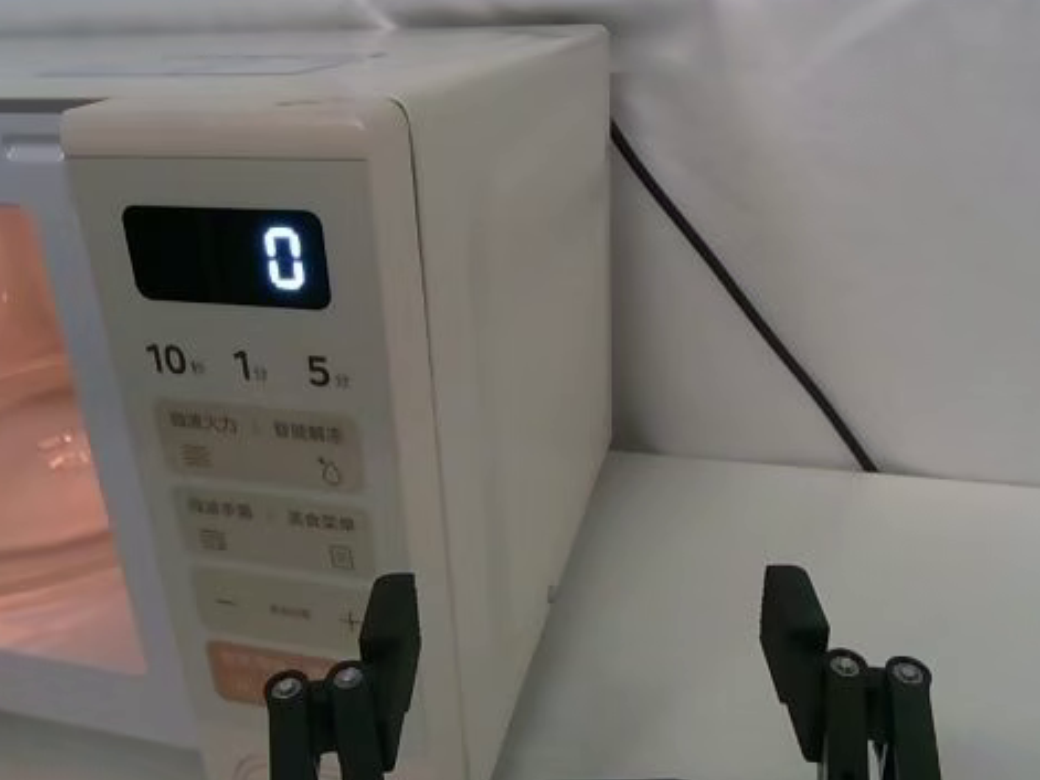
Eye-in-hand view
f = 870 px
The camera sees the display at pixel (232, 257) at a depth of 8 inches.
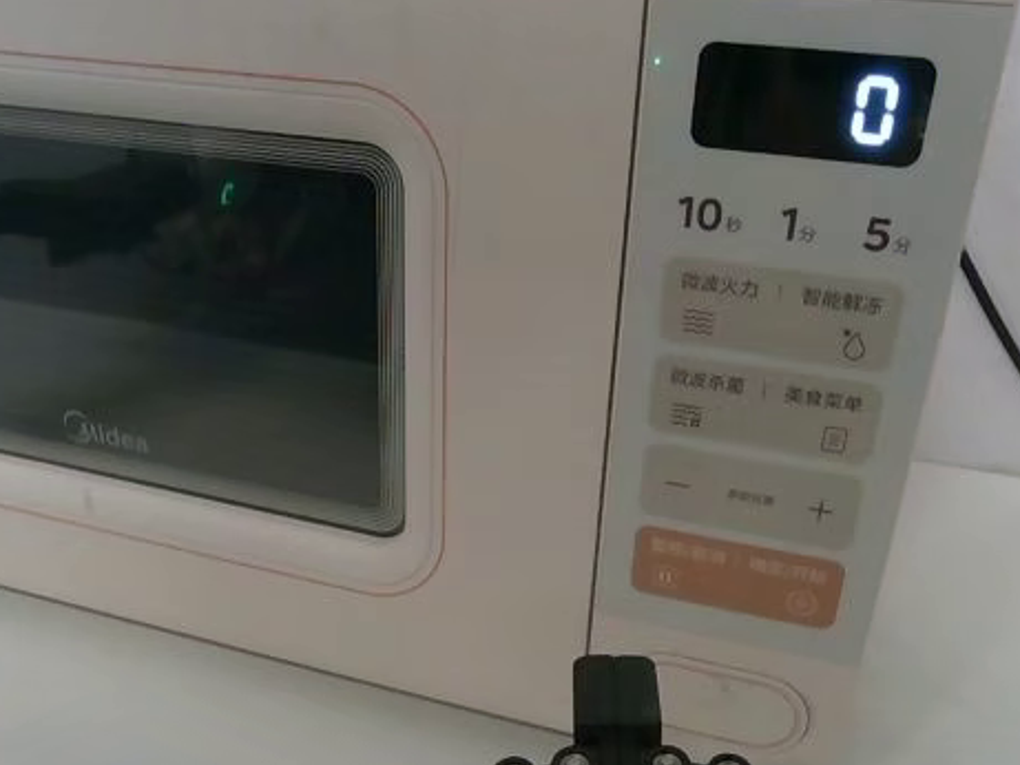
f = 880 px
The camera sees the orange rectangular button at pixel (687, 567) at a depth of 10 inches.
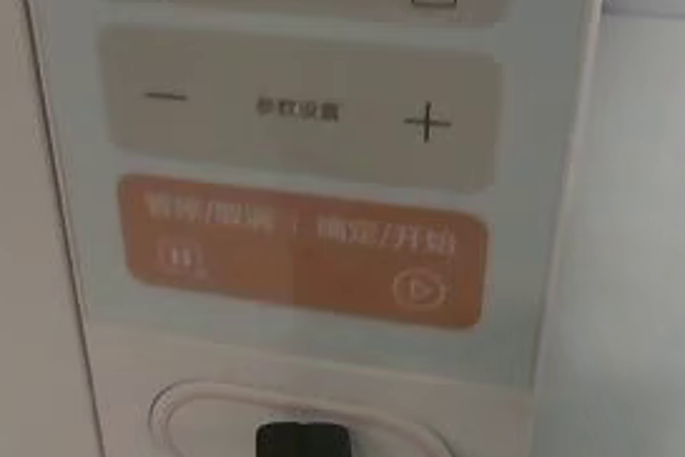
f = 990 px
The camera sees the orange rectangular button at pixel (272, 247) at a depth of 6 inches.
